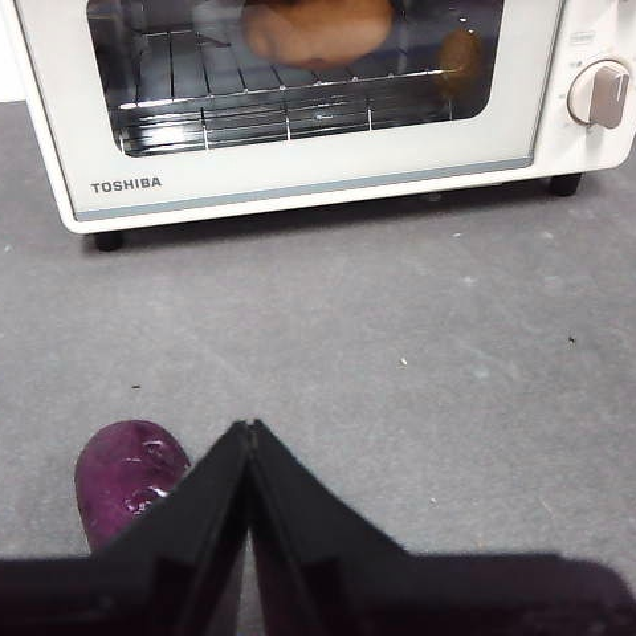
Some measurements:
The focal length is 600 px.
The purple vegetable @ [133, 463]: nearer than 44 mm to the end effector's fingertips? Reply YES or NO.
NO
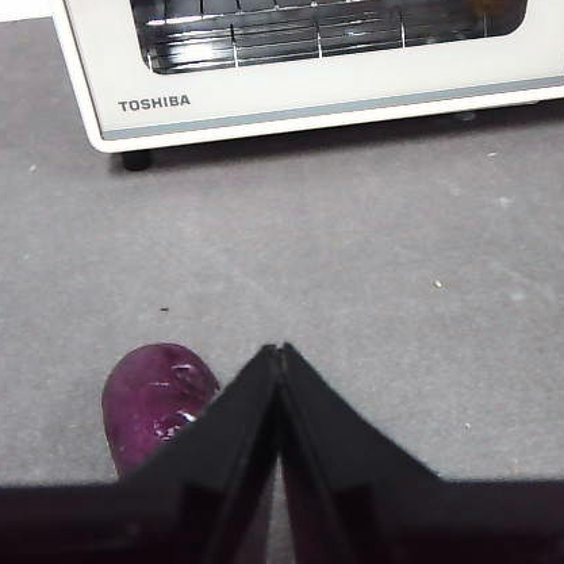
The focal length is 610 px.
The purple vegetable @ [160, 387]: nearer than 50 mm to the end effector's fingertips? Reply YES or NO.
NO
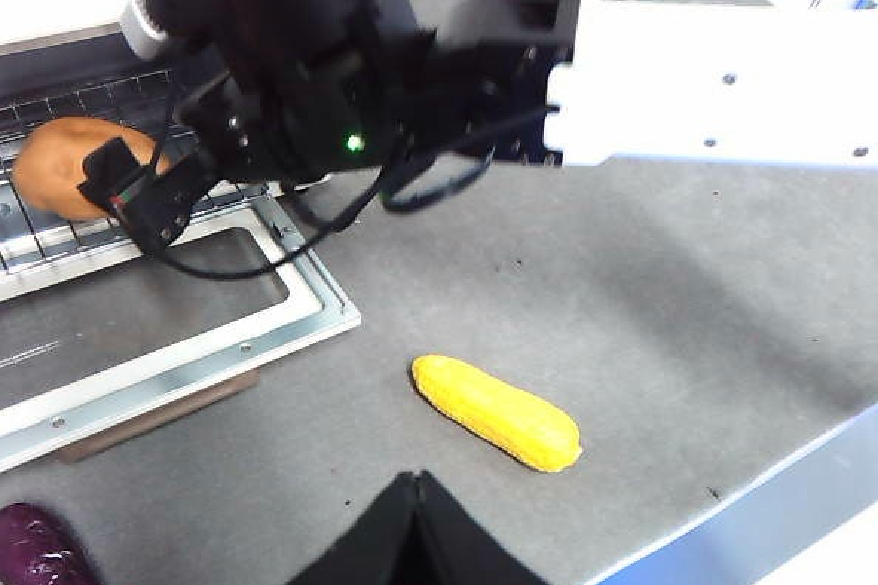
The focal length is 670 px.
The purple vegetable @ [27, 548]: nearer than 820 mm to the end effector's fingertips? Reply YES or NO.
YES
